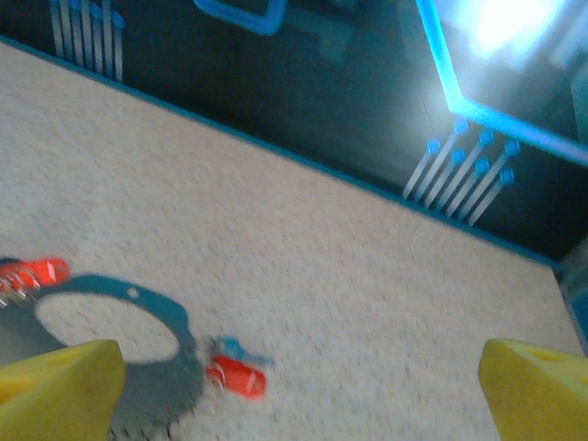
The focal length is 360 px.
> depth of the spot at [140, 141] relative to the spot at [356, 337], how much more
132 mm
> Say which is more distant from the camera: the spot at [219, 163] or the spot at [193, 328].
The spot at [219, 163]
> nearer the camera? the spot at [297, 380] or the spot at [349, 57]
The spot at [297, 380]
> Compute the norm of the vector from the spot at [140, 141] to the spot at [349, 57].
298 mm
